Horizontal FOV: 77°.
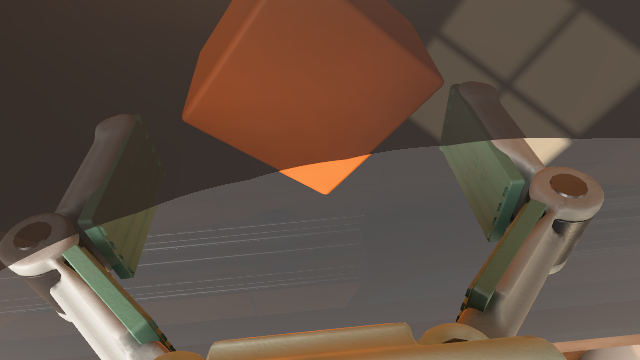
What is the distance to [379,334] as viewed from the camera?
62 mm

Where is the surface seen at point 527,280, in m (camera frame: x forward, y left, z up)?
(0.084, -0.043, -0.021)

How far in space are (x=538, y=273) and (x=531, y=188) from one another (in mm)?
21

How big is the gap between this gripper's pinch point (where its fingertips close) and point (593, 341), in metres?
0.428

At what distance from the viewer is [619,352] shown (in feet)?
4.741

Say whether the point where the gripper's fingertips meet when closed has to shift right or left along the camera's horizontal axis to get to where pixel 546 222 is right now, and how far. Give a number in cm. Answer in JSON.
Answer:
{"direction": "right", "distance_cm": 5.5}

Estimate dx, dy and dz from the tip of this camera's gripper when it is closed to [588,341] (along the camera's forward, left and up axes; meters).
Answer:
(0.267, -0.276, -0.179)

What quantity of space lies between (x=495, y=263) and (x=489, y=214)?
31 millimetres

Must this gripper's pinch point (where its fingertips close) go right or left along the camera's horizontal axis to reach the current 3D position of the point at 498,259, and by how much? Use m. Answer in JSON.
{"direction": "right", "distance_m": 0.042}

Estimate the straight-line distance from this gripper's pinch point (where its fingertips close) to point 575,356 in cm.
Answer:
201.6

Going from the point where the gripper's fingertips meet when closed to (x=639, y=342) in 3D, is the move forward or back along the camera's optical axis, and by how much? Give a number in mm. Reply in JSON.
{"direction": "forward", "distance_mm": 279}

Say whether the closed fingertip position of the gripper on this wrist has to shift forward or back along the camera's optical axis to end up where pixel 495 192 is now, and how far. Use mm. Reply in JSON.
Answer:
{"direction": "back", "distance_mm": 32}

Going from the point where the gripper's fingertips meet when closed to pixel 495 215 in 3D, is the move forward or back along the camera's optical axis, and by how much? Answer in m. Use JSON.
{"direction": "back", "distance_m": 0.030}

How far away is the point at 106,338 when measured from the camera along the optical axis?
8.0cm

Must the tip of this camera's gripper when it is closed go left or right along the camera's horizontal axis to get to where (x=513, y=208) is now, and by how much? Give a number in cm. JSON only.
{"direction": "right", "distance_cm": 5.6}

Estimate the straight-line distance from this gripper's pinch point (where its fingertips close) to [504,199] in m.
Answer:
0.067

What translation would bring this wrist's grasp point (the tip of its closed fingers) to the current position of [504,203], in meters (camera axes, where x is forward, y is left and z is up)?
(-0.035, -0.053, -0.022)

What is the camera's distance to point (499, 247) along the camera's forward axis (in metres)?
0.083

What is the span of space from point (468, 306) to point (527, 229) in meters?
0.021

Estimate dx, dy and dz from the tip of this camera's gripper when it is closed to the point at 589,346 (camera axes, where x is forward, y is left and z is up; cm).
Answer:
(27.6, -28.3, -18.7)
